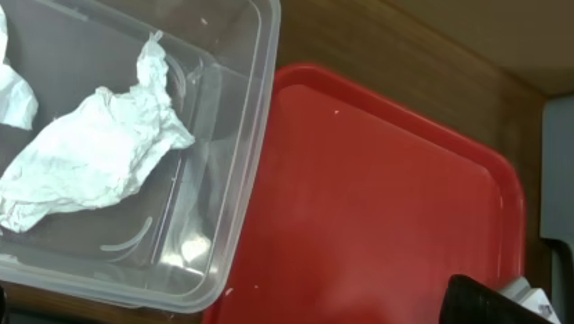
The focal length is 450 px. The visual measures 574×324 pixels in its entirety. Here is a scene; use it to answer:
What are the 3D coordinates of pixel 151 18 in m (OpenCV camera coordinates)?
(-0.096, -0.102, 0.305)

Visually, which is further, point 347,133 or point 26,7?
point 347,133

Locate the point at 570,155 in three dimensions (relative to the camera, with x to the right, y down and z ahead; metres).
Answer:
(0.290, -0.007, 0.502)

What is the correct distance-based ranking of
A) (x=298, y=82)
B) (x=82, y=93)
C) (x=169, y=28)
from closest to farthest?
(x=82, y=93)
(x=169, y=28)
(x=298, y=82)

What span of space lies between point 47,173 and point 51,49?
89 millimetres

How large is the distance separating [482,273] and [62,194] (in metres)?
0.375

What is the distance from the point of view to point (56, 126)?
0.259m

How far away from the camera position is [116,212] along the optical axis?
0.939 feet

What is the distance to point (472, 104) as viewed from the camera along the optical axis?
486 millimetres

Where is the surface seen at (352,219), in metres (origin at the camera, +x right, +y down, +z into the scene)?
(0.052, 0.047, 0.382)

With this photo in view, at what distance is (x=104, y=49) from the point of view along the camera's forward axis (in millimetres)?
299

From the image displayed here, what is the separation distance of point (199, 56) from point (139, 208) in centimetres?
12.2

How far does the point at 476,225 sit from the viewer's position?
1.486ft

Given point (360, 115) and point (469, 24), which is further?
point (469, 24)

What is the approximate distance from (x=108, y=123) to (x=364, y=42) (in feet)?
0.845

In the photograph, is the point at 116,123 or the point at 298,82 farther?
the point at 298,82

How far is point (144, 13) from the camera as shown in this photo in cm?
29.8

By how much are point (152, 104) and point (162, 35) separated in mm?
61

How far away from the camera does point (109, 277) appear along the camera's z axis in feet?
0.899

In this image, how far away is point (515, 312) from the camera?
0.082 m

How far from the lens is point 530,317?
80mm

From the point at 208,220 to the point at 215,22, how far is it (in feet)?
0.442

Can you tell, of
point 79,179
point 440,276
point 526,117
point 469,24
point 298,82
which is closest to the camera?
point 79,179
